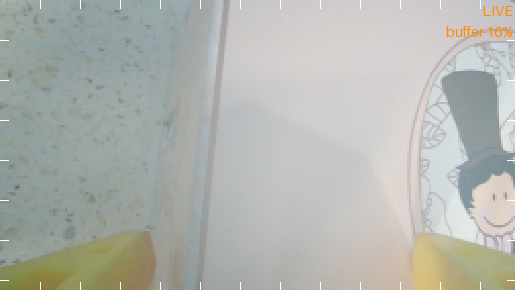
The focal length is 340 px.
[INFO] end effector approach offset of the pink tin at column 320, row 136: 10 mm.
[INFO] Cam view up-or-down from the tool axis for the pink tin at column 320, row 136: Up.
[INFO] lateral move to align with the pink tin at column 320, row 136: Right by 10 mm.
